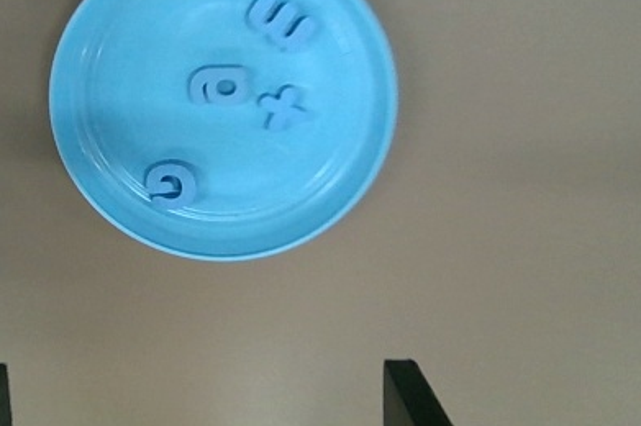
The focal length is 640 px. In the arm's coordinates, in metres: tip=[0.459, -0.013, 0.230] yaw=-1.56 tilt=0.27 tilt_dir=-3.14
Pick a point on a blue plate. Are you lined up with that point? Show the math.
Blue plate: pixel (225, 90)
Spot straight below the gripper: (216, 98)
Error right in the picture ≈ 0.006 m
Error up in the picture ≈ 0.004 m
Picture right, in the arm's axes = (cos(yaw), sin(yaw)) = (cos(-1.56), sin(-1.56)) = (0.011, -1.000)
Picture up, in the arm's axes = (-sin(yaw), cos(yaw)) = (1.000, 0.011)
Move = error right · picture right + error up · picture up = 0.006 · (0.011, -1.000) + 0.004 · (1.000, 0.011) = (0.004, -0.006) m
Target = tip + move = (0.459, -0.013) + (0.004, -0.006) = (0.463, -0.019) m
Distance to move = √(0.004² + (-0.006)²) = 0.007 m
Lined up (within 0.02 m)? 0.007 < 0.02, so yes
